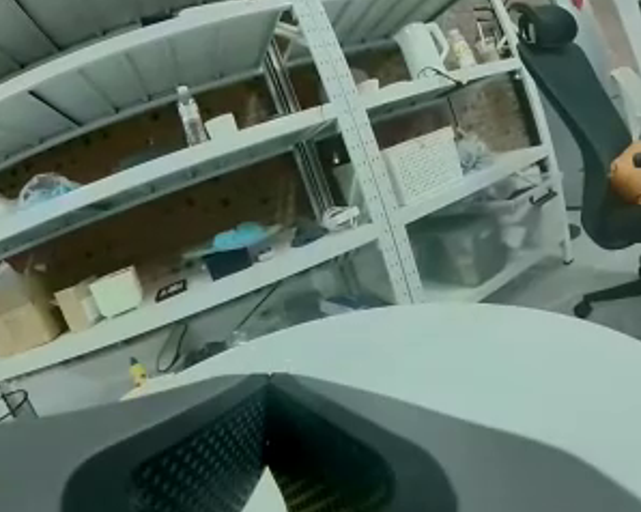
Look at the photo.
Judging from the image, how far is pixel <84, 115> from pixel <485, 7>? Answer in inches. 87.8 inches
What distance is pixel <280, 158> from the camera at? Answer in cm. 154.2 centimeters
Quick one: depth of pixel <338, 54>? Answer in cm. 94.6 centimeters
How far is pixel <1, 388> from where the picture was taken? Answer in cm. 115.7 centimeters
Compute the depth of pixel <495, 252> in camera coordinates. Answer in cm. 125.5 centimeters
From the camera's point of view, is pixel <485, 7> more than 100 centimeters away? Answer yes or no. yes
